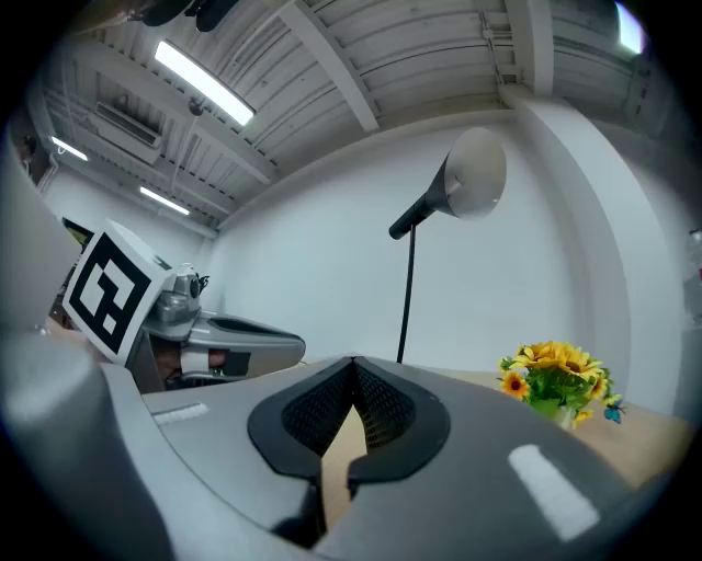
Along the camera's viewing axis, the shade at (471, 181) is 191 mm out.
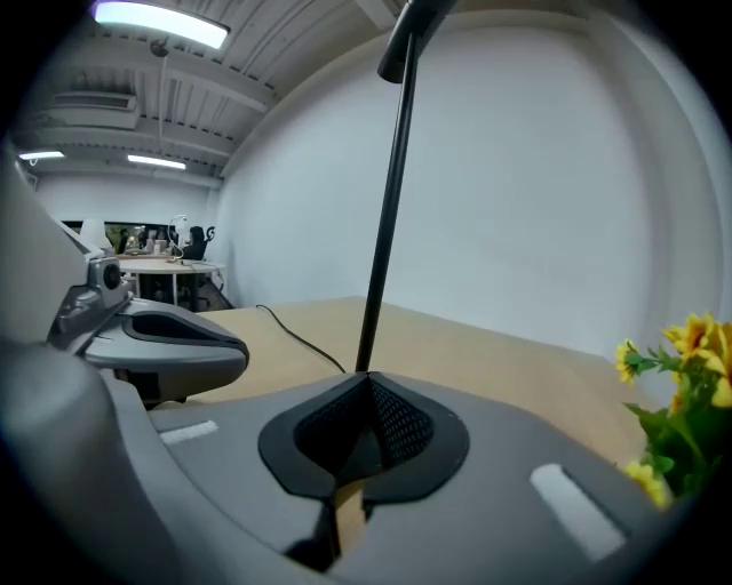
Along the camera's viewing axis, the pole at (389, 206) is 114 mm out.
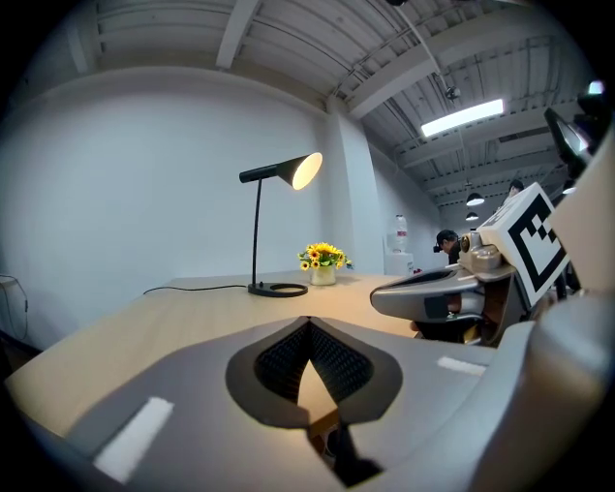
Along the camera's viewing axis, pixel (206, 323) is 228 mm out.
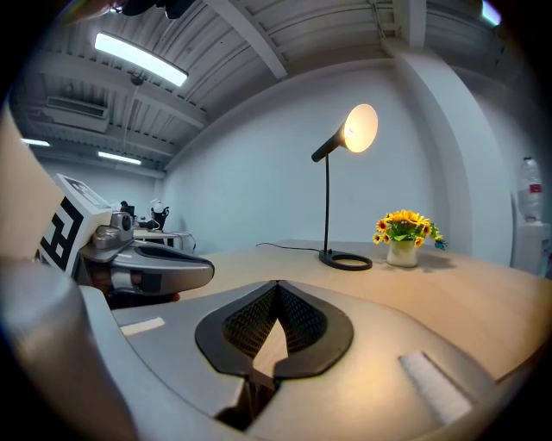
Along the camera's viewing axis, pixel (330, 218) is 949 mm out.
